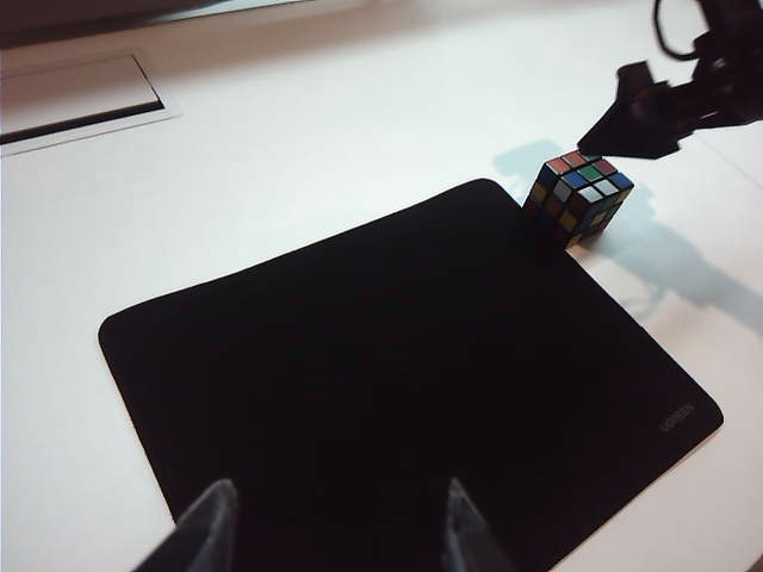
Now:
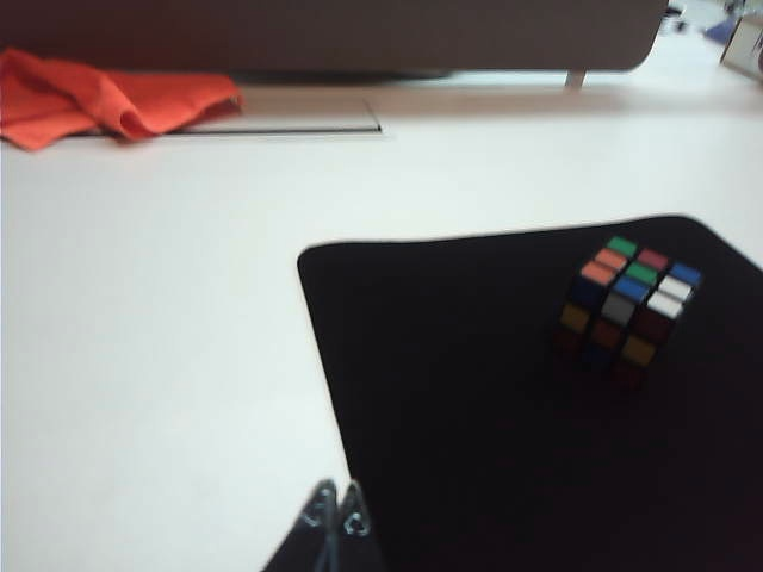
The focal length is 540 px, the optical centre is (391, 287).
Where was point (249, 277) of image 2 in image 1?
[48, 375]
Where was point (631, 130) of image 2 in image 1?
[433, 55]
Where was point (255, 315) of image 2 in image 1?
[67, 427]
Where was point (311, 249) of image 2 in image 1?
[111, 319]
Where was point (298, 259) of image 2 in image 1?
[99, 335]
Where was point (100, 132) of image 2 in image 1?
out of view
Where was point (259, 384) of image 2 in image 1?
[92, 516]
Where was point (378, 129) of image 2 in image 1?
[160, 104]
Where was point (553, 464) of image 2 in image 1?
[378, 515]
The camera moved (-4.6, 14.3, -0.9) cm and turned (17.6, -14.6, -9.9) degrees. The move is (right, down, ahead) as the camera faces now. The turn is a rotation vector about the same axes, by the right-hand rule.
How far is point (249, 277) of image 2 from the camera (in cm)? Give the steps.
Same point in image 1: (48, 375)
Lens distortion: small
Without the rotation = (48, 375) rotated by (-17.6, 14.6, 9.9) degrees = (176, 488)
Shift in y = 488 - 277 = 211 px
Pixels from centre = 488 - 287 = 201 px
Depth = (focal length * move down - pixels from centre * move ahead) / shift = (540 * 14.3 - 201 * (-0.9)) / 211 = (7722 - (-180.9)) / 211 = 7902.9 / 211 = 37.5 cm
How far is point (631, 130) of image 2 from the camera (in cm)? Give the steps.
Same point in image 1: (433, 55)
Lens distortion: small
Without the rotation = (433, 55) rotated by (-17.6, 14.6, 9.9) degrees = (594, 248)
Shift in y = 248 - 130 = 118 px
Pixels from centre = 248 - 287 = -39 px
Depth = (focal length * move down - pixels from centre * move ahead) / shift = (540 * 14.3 - (-39) * (-0.9)) / 118 = (7722 - 35.1) / 118 = 7686.9 / 118 = 65.1 cm
